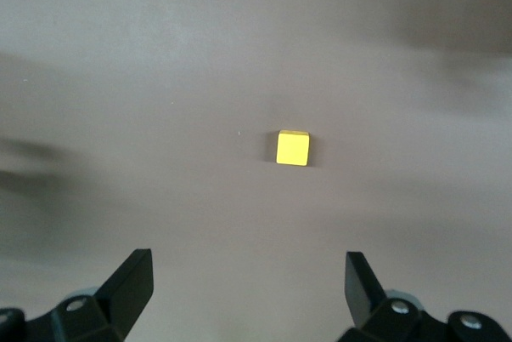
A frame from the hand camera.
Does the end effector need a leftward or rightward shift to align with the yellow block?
Right.
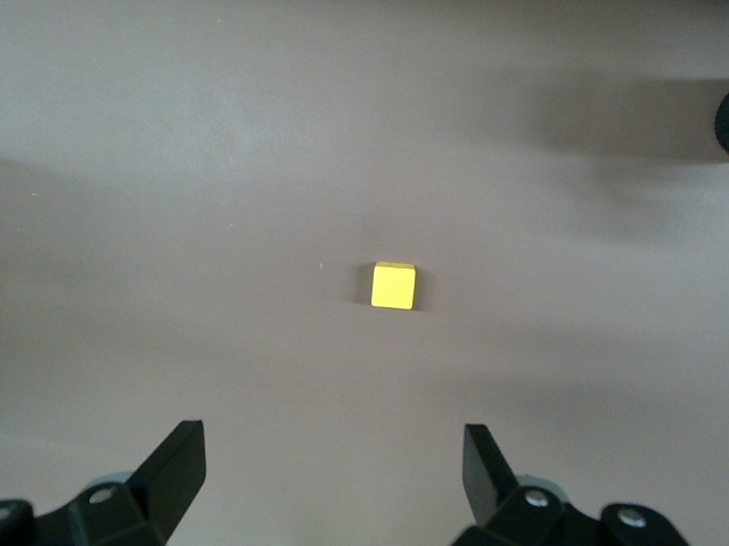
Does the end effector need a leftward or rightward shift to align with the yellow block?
Right.
